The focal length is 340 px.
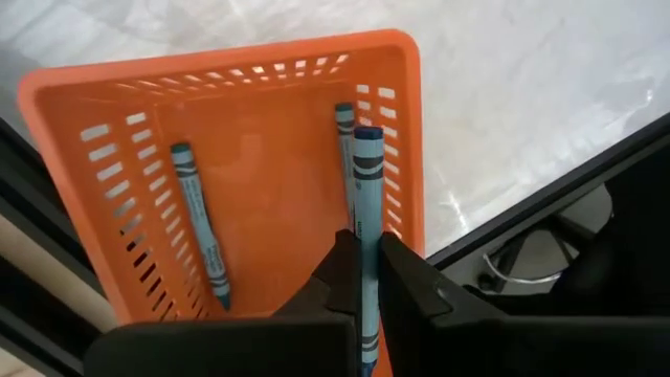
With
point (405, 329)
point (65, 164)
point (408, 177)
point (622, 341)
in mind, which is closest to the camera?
point (622, 341)

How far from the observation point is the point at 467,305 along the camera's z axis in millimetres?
62

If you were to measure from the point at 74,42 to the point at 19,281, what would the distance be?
0.11m

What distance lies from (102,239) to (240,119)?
0.07 meters

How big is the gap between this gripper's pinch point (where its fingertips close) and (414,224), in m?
0.02

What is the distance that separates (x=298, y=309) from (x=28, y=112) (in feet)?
0.28

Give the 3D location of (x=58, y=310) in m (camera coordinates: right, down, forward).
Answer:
(-0.135, 0.057, 0.161)

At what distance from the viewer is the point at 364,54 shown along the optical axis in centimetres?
10.8

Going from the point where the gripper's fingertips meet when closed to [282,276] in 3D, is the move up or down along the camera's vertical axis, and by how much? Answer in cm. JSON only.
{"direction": "down", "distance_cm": 2.8}

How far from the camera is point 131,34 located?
0.411ft

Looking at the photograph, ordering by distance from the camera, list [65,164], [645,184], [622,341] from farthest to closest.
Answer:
1. [645,184]
2. [65,164]
3. [622,341]

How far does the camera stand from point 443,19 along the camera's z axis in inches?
5.58

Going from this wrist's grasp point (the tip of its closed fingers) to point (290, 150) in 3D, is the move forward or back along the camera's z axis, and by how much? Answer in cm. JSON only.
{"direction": "forward", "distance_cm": 4.9}

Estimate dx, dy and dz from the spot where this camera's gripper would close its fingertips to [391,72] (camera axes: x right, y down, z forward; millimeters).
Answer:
(7, -59, 3)

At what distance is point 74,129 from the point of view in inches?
3.85

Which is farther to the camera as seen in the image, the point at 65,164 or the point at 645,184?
the point at 645,184

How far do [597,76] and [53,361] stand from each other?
299 mm

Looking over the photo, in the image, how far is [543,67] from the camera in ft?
0.53

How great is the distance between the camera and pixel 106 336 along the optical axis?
0.04 m

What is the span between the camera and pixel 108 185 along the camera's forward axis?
0.11m

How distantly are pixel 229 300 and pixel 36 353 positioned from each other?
0.285 feet

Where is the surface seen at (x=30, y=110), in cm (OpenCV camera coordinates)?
(-7.7, -2.1, 8.4)

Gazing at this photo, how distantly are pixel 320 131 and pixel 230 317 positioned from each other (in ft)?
0.38

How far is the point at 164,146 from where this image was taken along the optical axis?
146 mm

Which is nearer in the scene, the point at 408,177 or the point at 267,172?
the point at 408,177

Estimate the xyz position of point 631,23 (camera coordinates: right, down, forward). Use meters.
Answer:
(0.139, -0.080, 0.159)

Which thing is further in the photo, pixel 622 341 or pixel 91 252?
pixel 91 252
